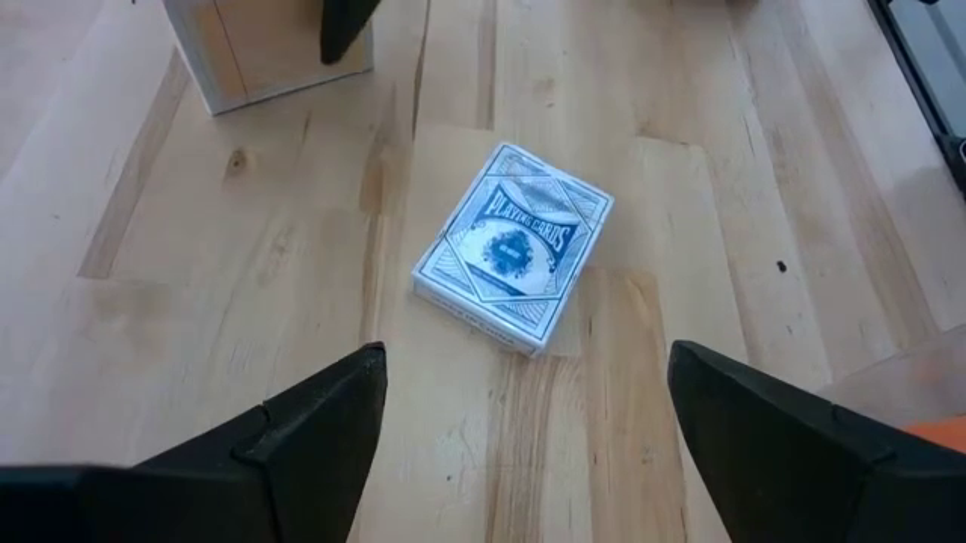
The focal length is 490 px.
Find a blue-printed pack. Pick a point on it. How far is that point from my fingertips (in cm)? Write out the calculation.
Where the fingertips would meet: pixel (532, 361), depth: about 11.0 cm
Blue-printed pack: pixel (498, 269), depth: about 21.8 cm
Forward = object depth - fingertip depth = 21.8 - 11.0 = 10.8 cm
Right of the fingertips: about -0.5 cm
Down from the fingertips: about -2.2 cm
Distance = sqrt(forward^2 + right^2 + down^2) = sqrt(10.8^2 + (-0.5)^2 + (-2.2)^2) = 11.0 cm
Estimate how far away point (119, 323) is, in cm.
19.7
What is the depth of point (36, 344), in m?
0.19
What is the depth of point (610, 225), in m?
0.26
